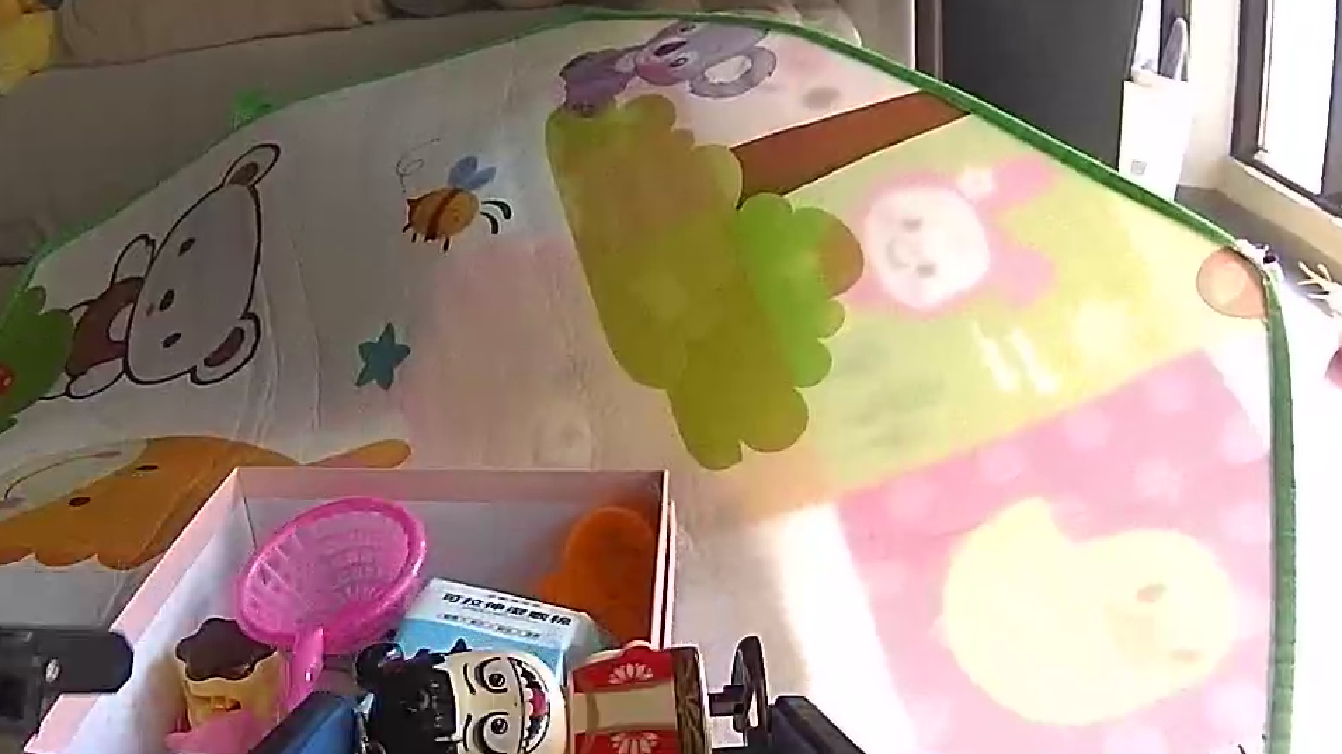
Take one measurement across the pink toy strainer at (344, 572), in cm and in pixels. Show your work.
Physical span: about 7.6 cm
Endpoints: (256, 638), (416, 519)
Apparent span = sqrt((416 - 256)^2 + (638 - 519)^2) = 199 px
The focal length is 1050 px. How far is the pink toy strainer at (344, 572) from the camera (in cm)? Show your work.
Depth = focal length * physical span / apparent span = 1050 * 7.6 / 199 = 40.1 cm
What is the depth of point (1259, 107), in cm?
288.6
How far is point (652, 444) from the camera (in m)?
0.551
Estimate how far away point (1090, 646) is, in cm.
36.4
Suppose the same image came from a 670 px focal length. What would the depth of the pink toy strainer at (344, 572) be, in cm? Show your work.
Depth = focal length * physical span / apparent span = 670 * 7.6 / 199 = 25.6 cm
